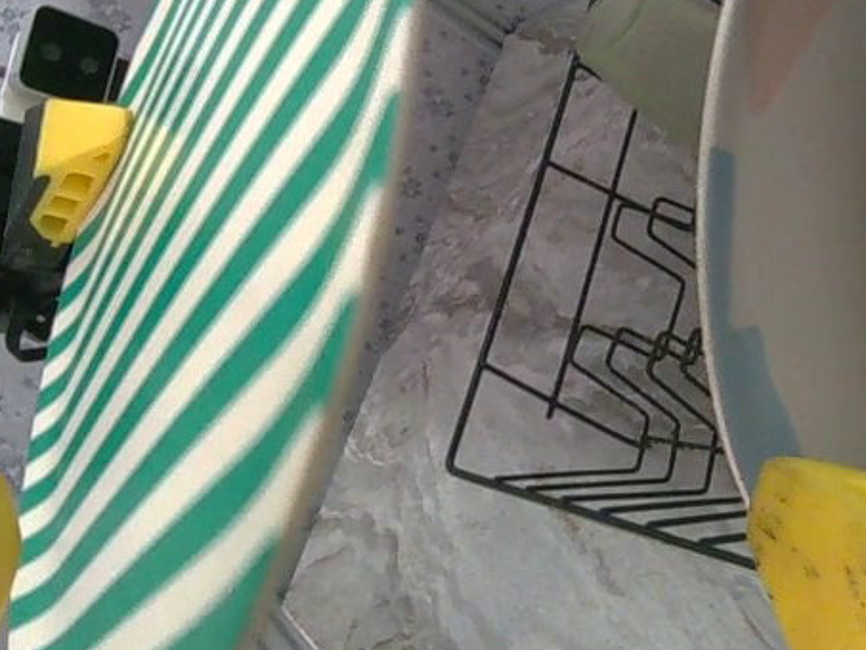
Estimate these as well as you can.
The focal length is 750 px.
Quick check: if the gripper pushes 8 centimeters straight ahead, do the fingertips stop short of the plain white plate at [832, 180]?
yes
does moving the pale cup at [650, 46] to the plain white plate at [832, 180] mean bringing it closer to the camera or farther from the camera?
closer
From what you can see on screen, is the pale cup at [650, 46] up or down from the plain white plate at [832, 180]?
up
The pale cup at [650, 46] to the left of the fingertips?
no
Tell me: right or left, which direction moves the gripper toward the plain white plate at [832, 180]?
right
